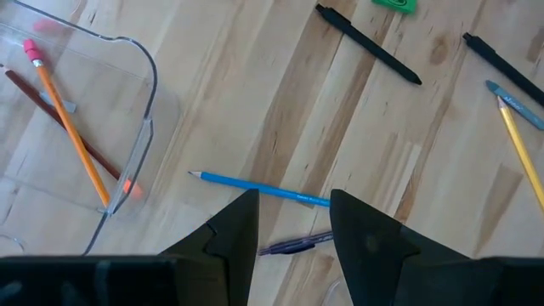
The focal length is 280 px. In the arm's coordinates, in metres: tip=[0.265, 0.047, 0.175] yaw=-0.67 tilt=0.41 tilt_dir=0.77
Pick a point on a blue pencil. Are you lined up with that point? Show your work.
Blue pencil: pixel (208, 177)
Spot straight below the gripper: (274, 182)
Offset right in the picture: about -0.070 m
Offset up in the picture: about 0.006 m
Picture right, in the arm's axes = (cos(yaw), sin(yaw)) = (cos(-0.67), sin(-0.67)) = (0.784, -0.621)
Picture up, in the arm's axes = (-sin(yaw), cos(yaw)) = (0.621, 0.784)
Move = offset right * picture right + offset up * picture up = -0.070 * (0.784, -0.621) + 0.006 * (0.621, 0.784) = (-0.051, 0.048) m
Target = tip + move = (0.265, 0.047) + (-0.051, 0.048) = (0.214, 0.095) m
Length of the move = sqrt((-0.051)^2 + 0.048^2) = 0.070 m
Lined up (within 0.02 m)? 0.070 >= 0.02, so no
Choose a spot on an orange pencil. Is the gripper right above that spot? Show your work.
Orange pencil: pixel (31, 49)
Spot straight below the gripper: (274, 182)
Offset right in the picture: about -0.252 m
Offset up in the picture: about 0.139 m
Picture right, in the arm's axes = (cos(yaw), sin(yaw)) = (cos(-0.67), sin(-0.67)) = (0.784, -0.621)
Picture up, in the arm's axes = (-sin(yaw), cos(yaw)) = (0.621, 0.784)
Move = offset right * picture right + offset up * picture up = -0.252 * (0.784, -0.621) + 0.139 * (0.621, 0.784) = (-0.111, 0.265) m
Target = tip + move = (0.265, 0.047) + (-0.111, 0.265) = (0.154, 0.312) m
Length of the move = sqrt((-0.111)^2 + 0.265^2) = 0.287 m
Lined up (within 0.02 m)? 0.287 >= 0.02, so no
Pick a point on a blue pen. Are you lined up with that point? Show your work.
Blue pen: pixel (497, 90)
Spot straight below the gripper: (274, 182)
Offset right in the picture: about 0.263 m
Offset up in the picture: about 0.105 m
Picture right, in the arm's axes = (cos(yaw), sin(yaw)) = (cos(-0.67), sin(-0.67)) = (0.784, -0.621)
Picture up, in the arm's axes = (-sin(yaw), cos(yaw)) = (0.621, 0.784)
Move = offset right * picture right + offset up * picture up = 0.263 * (0.784, -0.621) + 0.105 * (0.621, 0.784) = (0.271, -0.081) m
Target = tip + move = (0.265, 0.047) + (0.271, -0.081) = (0.536, -0.034) m
Length of the move = sqrt(0.271^2 + (-0.081)^2) = 0.283 m
Lined up (within 0.02 m)? 0.283 >= 0.02, so no
